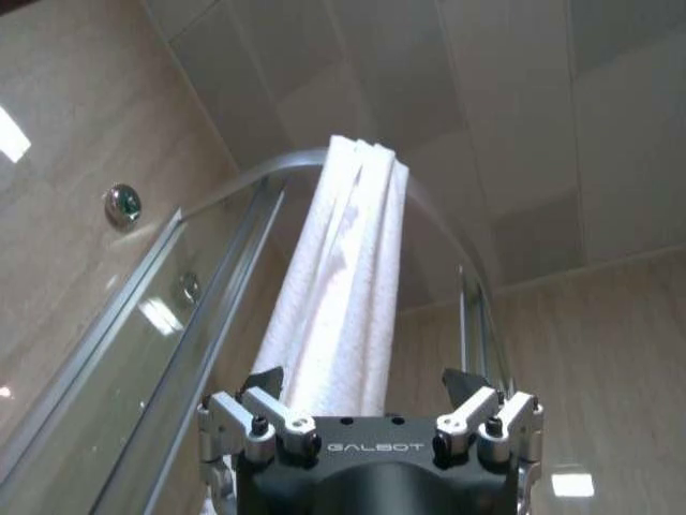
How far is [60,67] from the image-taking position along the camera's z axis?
0.917m

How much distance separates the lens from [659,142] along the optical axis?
105.5cm

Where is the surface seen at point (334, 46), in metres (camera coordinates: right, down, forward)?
(-0.041, -0.516, 1.109)

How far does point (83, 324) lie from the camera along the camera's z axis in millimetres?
854

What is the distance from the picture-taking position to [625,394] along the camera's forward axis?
1.040m

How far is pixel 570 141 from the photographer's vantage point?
1.107 m

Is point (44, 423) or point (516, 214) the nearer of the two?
point (44, 423)

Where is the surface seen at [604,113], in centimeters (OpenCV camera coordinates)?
(76.7, -33.8, 104.6)

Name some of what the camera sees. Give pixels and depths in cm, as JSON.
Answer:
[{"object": "white towel", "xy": [338, 300], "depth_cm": 54.4}]

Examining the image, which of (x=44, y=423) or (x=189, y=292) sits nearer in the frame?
(x=44, y=423)

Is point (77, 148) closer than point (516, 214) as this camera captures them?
Yes

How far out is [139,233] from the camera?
102.6cm

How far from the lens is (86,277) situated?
87.7cm

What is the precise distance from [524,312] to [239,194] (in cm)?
110.0

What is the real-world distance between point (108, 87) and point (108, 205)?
10.92 inches

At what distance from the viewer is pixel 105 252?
930 mm

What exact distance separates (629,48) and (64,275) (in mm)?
1528

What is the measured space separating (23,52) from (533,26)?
131.9 cm
